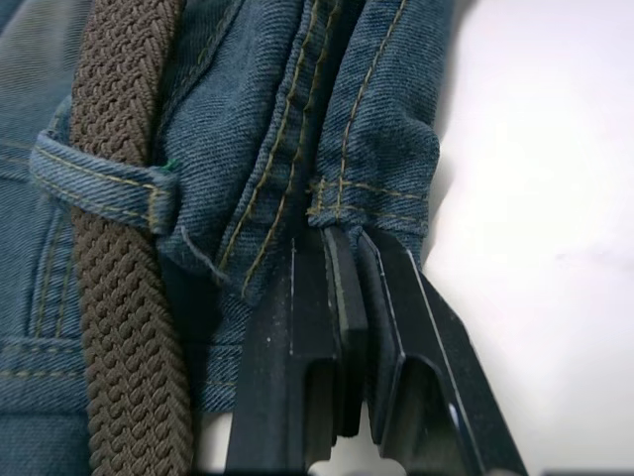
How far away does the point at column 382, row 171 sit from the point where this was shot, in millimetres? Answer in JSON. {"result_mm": 95}
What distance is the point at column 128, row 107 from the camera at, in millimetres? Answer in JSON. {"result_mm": 90}
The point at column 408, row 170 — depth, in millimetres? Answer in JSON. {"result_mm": 96}
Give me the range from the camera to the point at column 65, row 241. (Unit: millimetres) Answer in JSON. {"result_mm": 96}
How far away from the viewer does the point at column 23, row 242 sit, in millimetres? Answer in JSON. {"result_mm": 101}
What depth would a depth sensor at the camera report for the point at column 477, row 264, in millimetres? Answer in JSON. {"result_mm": 100}
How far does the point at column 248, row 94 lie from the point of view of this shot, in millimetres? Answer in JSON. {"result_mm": 85}
